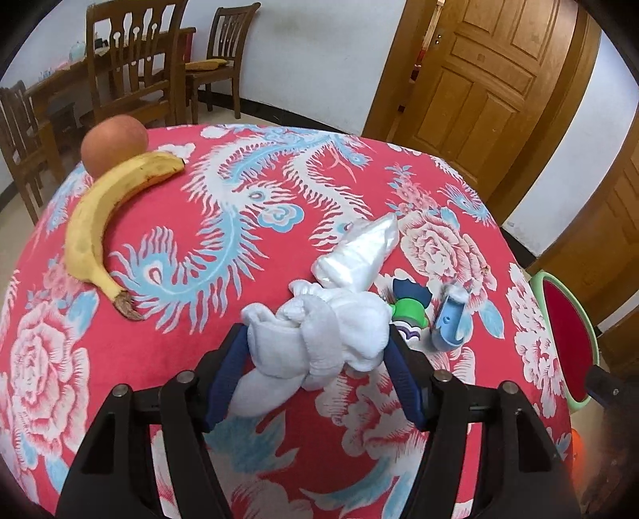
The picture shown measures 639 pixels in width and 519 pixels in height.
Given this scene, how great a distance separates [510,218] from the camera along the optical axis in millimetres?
1081

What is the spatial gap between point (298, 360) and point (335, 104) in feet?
5.017

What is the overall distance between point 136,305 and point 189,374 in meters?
0.087

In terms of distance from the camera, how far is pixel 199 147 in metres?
0.235

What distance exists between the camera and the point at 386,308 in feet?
0.379

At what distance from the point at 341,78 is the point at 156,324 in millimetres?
1500

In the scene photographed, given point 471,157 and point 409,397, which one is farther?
point 471,157

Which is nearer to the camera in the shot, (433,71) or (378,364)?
(378,364)

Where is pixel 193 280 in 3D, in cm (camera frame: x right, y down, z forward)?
(-7.9, 1.0, 14.3)

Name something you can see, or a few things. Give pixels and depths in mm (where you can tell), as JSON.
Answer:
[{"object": "crumpled white tissue wad", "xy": [319, 343], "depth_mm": 104}, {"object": "red flowered tablecloth", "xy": [199, 223], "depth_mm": 171}, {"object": "round reddish fruit", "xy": [113, 144]}, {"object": "banana", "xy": [95, 223]}, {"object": "clear plastic wrapper", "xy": [358, 252]}]

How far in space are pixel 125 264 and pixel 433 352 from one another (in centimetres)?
22.4

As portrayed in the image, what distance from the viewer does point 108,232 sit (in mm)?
146

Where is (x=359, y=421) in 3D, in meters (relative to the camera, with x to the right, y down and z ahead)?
(0.023, 0.085, 0.114)

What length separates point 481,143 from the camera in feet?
3.668

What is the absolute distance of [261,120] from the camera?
1.532m

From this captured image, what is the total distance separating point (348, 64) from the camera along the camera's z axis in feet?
3.356

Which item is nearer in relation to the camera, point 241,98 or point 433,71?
point 433,71

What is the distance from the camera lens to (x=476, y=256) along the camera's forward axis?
220mm
